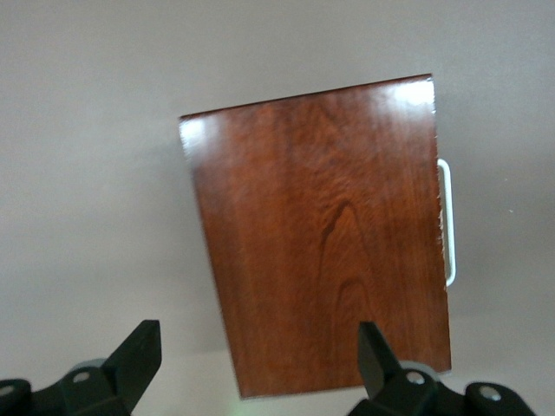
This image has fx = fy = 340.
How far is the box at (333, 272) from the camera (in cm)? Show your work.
Actual size ~ 33.9 cm
Edges: (304, 96), (352, 386)
Size in the image = sqrt((352 - 304)**2 + (386 - 96)**2) = 294 px
Depth = focal length * actual size / size in the image = 340 * 33.9 / 294 = 39.2 cm
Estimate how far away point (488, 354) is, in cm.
62.0
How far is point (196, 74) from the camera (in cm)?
53.5
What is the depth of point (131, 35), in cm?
52.6
